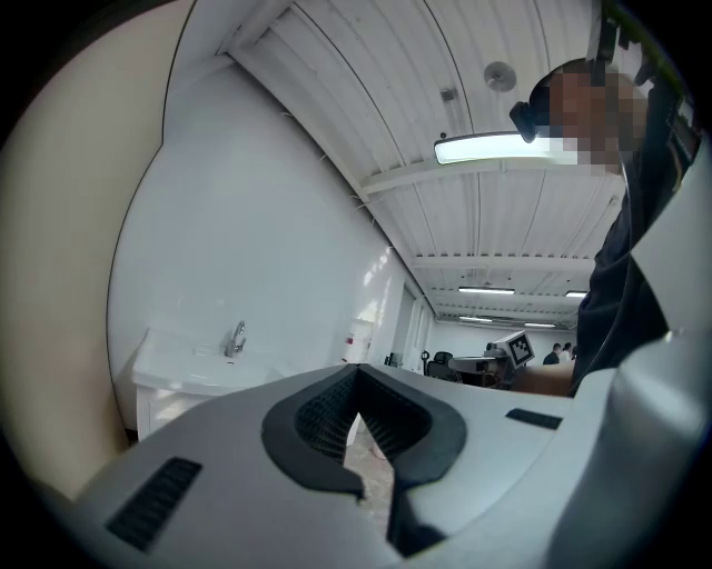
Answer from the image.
I need to know which is nearer the camera, the spot at pixel [398, 280] or the spot at pixel [470, 351].
the spot at pixel [398, 280]
How much distance lies between the spot at pixel [263, 185] and the spot at pixel [507, 330], point to point, in m?
5.85 meters
Let me check the distance from the spot at pixel [470, 351] to the spot at pixel [345, 162]. Answer in m.
5.08 meters
Is the spot at pixel [507, 330] nearer the camera than the spot at pixel [337, 342], or is it the reverse?
the spot at pixel [337, 342]
camera to the spot at pixel [263, 185] longer than camera to the spot at pixel [338, 318]?
no
distance from camera to the spot at pixel [345, 162], in m?
1.56 meters
How far do you reckon the spot at pixel [398, 280] is from the spot at pixel [337, 342], in m?
1.91 meters
